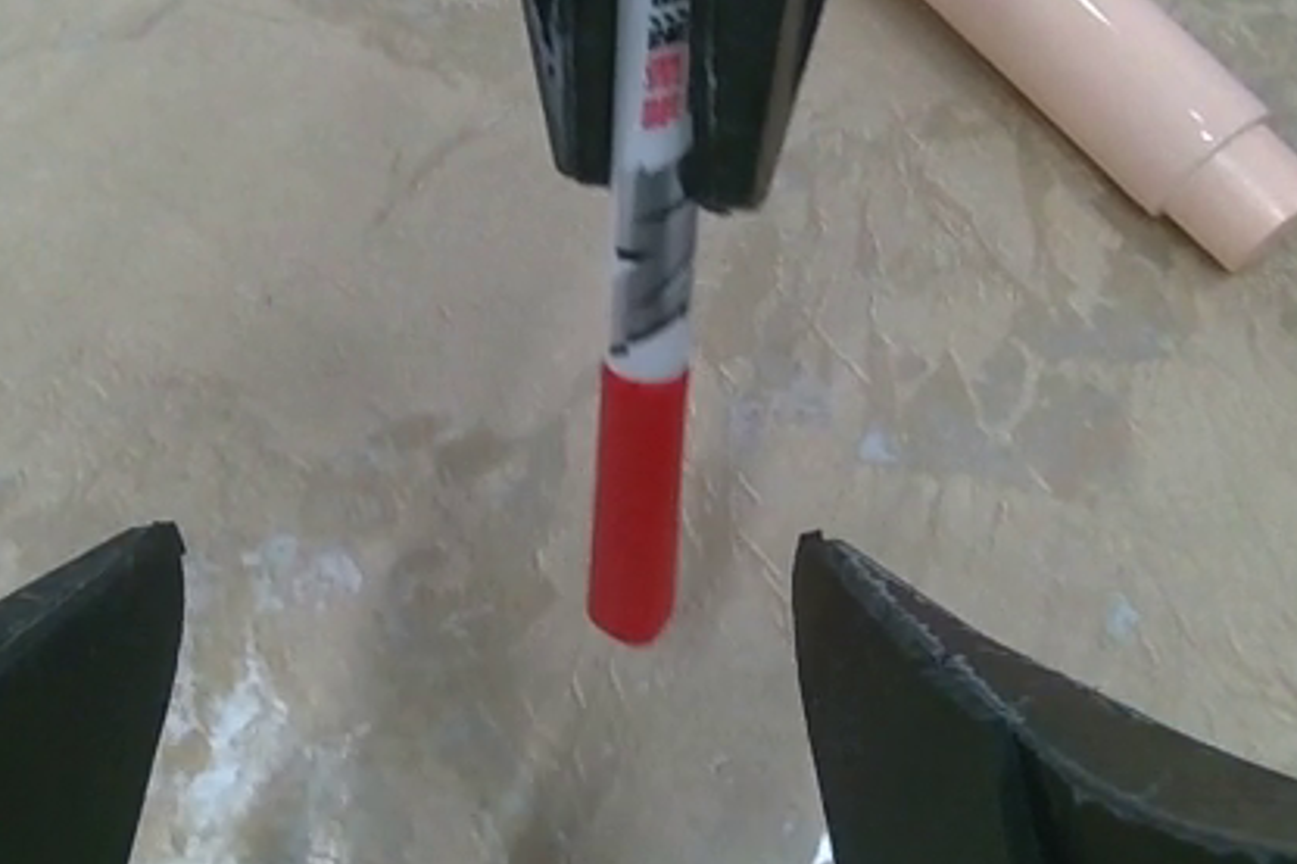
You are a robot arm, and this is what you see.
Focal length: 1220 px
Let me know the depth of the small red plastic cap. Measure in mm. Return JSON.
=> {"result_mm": 148}
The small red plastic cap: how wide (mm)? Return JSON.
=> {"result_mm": 10}
